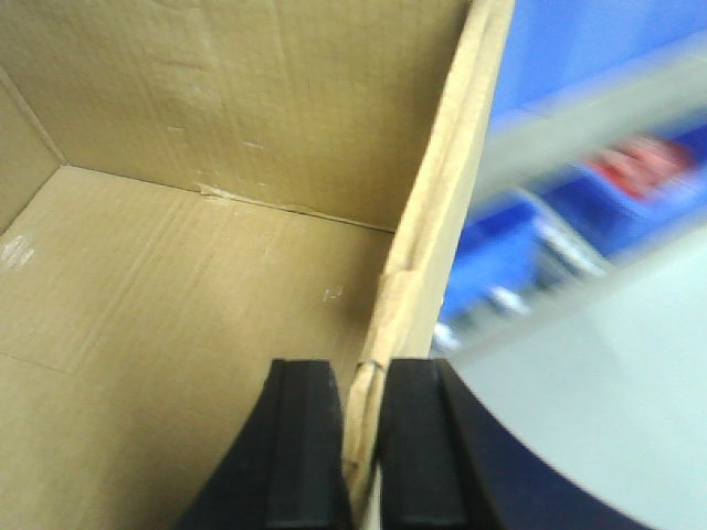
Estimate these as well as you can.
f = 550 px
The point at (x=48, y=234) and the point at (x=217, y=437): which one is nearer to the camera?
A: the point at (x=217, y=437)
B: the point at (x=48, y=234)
A: the point at (x=217, y=437)
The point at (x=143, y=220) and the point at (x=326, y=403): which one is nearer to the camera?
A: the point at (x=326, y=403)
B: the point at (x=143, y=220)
A: the point at (x=326, y=403)
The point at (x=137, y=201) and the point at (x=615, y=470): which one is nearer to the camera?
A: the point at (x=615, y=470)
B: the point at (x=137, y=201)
B: the point at (x=137, y=201)
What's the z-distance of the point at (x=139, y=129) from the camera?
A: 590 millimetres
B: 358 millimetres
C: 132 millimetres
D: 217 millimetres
B: 358 millimetres
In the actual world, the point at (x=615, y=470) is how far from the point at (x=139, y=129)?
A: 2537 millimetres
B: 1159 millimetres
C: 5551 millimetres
B: 1159 millimetres
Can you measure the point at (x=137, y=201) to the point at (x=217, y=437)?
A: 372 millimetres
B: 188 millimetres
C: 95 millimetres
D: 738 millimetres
B: 188 millimetres
